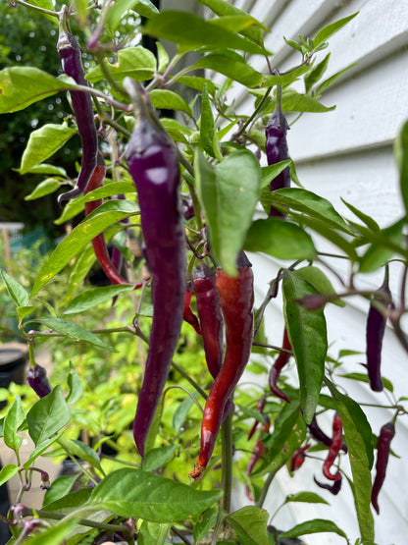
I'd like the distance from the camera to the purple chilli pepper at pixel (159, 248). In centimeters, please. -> 20.6 cm from the camera.
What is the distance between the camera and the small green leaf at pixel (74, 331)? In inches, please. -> The camera is 12.5 in from the small green leaf at pixel (74, 331).
